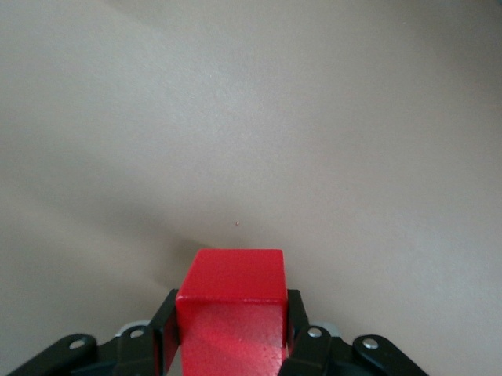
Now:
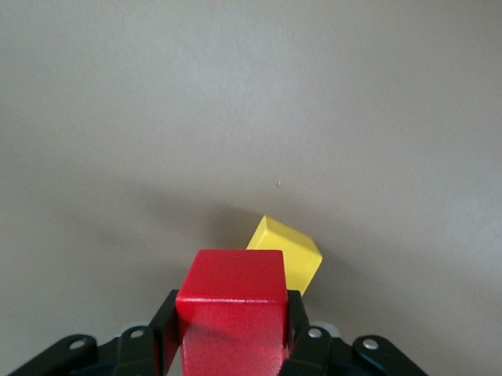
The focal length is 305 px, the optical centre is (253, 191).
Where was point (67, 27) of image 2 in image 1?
[54, 55]
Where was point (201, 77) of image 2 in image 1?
[178, 119]
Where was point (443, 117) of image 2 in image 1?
[381, 181]
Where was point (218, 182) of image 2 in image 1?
[181, 215]
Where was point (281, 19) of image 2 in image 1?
[255, 80]
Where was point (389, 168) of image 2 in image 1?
[334, 219]
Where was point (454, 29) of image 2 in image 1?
[394, 111]
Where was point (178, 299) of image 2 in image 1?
on the gripper
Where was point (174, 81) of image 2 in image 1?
[151, 119]
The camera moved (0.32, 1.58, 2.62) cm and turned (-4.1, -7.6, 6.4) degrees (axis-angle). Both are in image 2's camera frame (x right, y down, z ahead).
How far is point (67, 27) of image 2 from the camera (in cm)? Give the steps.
In image 1: (54, 55)
Lens distortion: small
Without the rotation = (54, 55) rotated by (4.1, 7.6, -6.4) degrees = (88, 60)
Disparity in y = 60 - 27 = 33 px
Pixels from centre = 60 - 191 = -131 px
Depth = (focal length * move down - pixels from centre * move ahead) / disparity = (305 * 1.58 - (-131) * 2.62) / 33 = (481.9 - (-343.22)) / 33 = 825.12 / 33 = 25.0 cm
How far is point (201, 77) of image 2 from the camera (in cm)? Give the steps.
In image 1: (178, 119)
Lens distortion: small
Without the rotation = (178, 119) rotated by (4.1, 7.6, -6.4) degrees = (210, 104)
Disparity in y = 104 - 77 = 27 px
Pixels from centre = 104 - 191 = -87 px
Depth = (focal length * move down - pixels from centre * move ahead) / disparity = (305 * 1.58 - (-87) * 2.62) / 27 = (481.9 - (-227.94)) / 27 = 709.84 / 27 = 26.3 cm
